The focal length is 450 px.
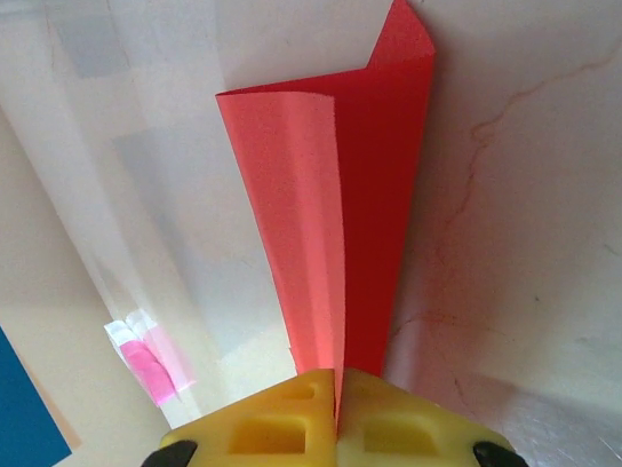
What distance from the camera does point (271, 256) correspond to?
0.491 ft

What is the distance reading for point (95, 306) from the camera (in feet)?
2.300

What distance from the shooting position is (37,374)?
65.1 centimetres

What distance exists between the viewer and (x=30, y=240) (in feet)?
2.206

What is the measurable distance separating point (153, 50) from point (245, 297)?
103mm

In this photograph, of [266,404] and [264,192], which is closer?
[266,404]

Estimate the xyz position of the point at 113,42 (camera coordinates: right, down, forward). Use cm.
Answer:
(-8.3, -8.0, 19.0)

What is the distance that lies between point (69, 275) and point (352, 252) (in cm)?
70.8

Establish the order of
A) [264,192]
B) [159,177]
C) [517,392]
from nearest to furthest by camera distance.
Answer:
[517,392], [264,192], [159,177]

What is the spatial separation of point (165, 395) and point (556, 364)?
46.6 cm

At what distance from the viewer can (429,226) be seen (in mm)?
92

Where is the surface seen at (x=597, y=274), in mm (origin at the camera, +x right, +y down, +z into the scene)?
(45, 6, 68)

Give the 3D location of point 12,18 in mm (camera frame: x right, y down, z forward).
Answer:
(-218, -157, 333)

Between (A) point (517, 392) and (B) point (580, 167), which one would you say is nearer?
(B) point (580, 167)

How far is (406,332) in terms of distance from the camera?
0.373ft

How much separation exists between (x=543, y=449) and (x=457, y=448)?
46 mm

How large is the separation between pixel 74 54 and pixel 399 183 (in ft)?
0.760

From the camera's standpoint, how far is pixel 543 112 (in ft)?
0.211

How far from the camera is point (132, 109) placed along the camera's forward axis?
20.8 cm

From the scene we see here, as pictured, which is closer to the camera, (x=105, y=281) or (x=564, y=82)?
(x=564, y=82)

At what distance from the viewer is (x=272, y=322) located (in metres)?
0.183

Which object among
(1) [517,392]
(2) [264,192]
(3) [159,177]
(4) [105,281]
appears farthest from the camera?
(4) [105,281]
